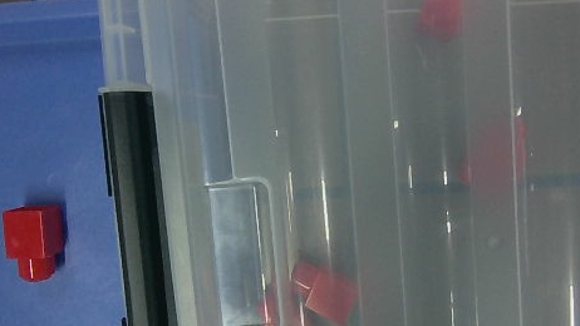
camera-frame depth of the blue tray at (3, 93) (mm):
460
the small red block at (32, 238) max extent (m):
0.060
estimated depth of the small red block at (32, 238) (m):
0.445
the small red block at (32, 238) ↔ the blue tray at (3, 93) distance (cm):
12.0
